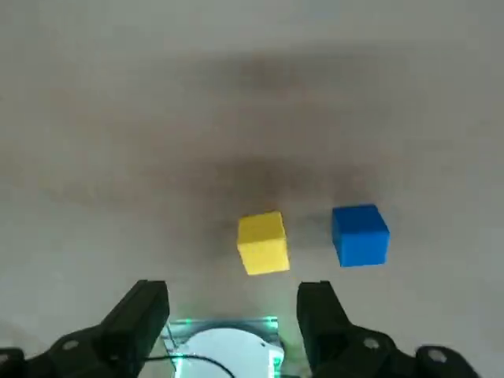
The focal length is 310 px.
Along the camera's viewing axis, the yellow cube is 12.8 inches out.
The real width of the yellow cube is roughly 2.1 inches.
